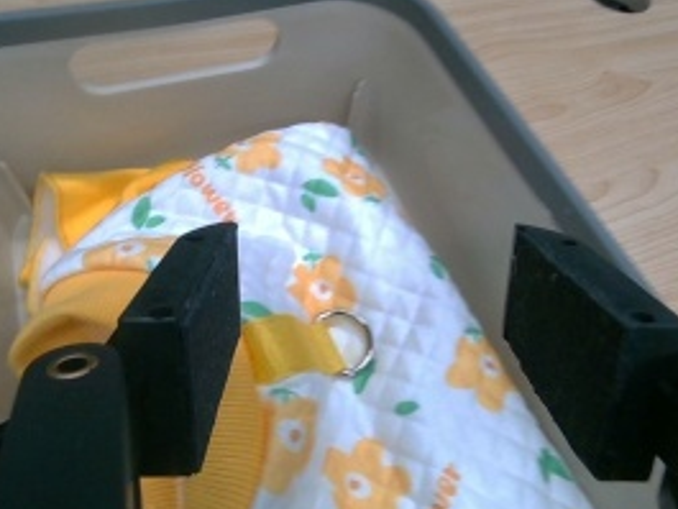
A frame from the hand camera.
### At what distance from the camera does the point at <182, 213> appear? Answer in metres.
About 0.209 m from the camera.

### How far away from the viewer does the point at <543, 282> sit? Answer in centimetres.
Close to 9.1 cm.

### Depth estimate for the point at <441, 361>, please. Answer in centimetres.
It's about 19.7 cm away.

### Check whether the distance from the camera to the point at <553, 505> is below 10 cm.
No

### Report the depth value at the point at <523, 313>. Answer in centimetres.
Somewhere near 9.8 cm.

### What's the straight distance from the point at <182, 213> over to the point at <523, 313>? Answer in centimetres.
Around 14.6 cm.

